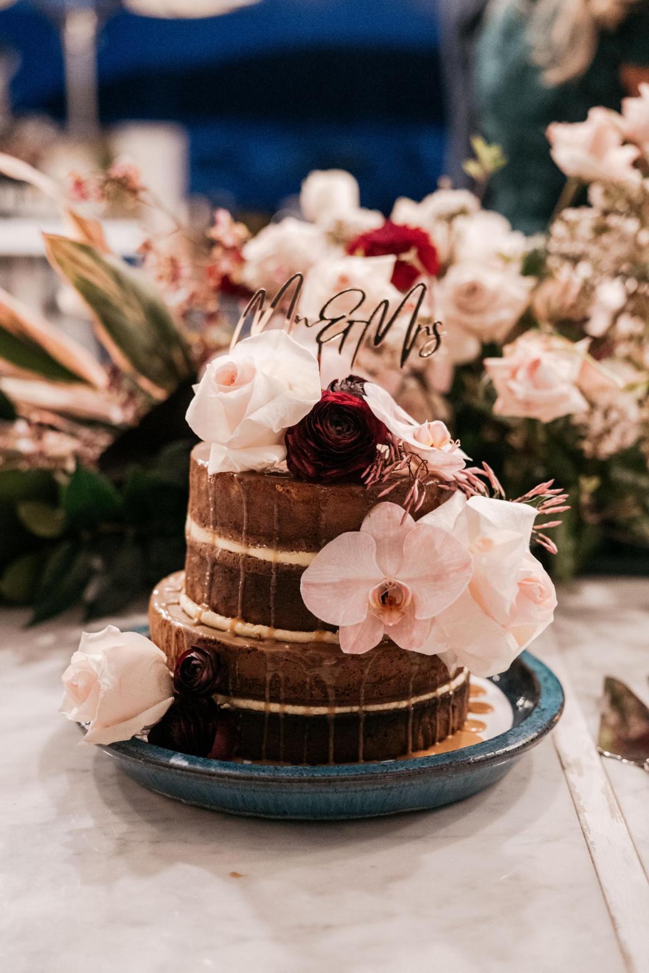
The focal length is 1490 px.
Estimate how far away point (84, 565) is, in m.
1.256
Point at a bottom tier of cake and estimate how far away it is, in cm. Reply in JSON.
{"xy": [318, 692], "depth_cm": 87.4}
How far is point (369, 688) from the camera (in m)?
0.878
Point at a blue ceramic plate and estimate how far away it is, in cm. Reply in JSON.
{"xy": [358, 780], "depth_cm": 82.2}
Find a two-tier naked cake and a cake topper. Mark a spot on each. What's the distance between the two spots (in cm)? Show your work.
Two-tier naked cake: at (319, 578), depth ≈ 83.2 cm
Cake topper: at (344, 318), depth ≈ 90.6 cm
Offset across the image ≈ 15.4 cm
Depth offset = 90.6 - 83.2 = 7.4 cm
Distance = √(offset across the image² + depth offset²) = √(15.4² + 7.4²) = 17.1 cm
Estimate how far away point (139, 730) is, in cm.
86.9
